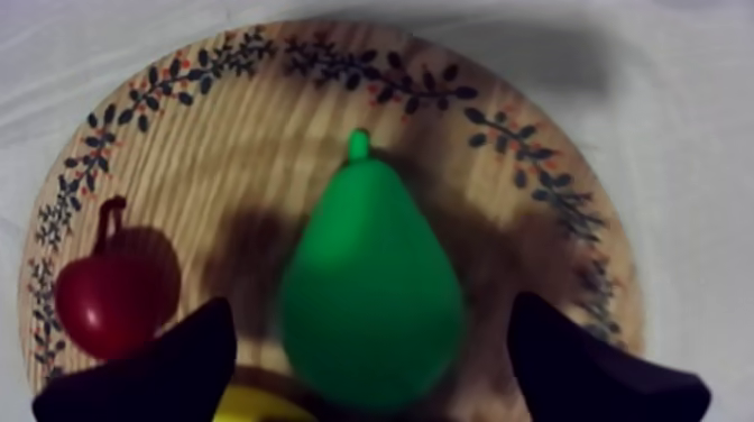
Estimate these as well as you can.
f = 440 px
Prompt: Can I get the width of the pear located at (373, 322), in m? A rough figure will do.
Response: Approx. 0.06 m

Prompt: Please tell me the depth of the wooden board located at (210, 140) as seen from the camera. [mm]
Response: Approx. 164 mm

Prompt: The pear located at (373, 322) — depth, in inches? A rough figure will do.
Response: Approx. 5 in

